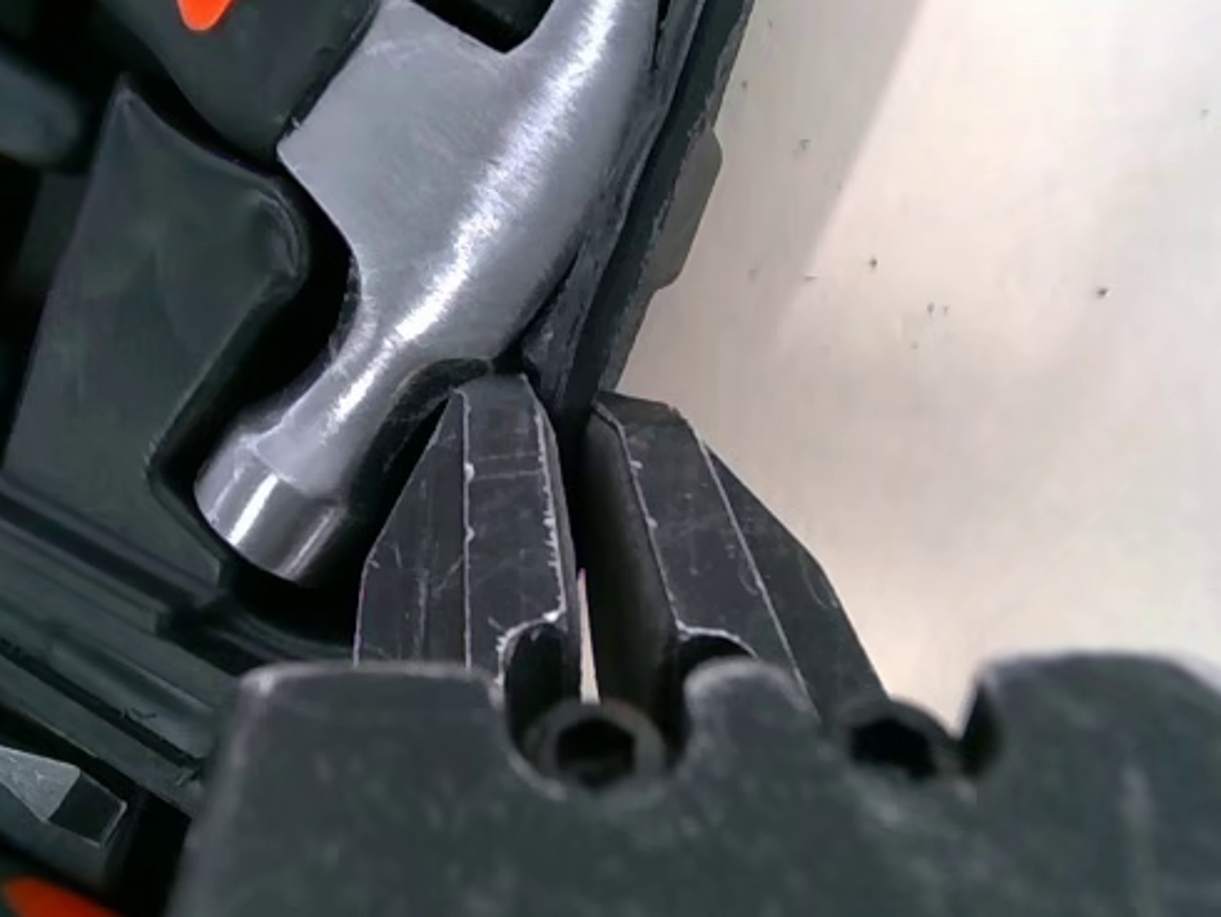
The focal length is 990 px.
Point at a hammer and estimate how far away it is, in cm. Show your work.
Pixel: (477, 165)
Edges: (324, 92), (571, 260)
Size in the image = √((571 - 324)² + (260 - 92)²) = 299 px
True size ≈ 3.3 cm
Depth = focal length × true size / size in the image = 990 × 3.3 / 299 = 10.9 cm
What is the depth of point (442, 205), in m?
0.104
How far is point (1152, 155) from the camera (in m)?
0.110
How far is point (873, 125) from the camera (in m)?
0.119
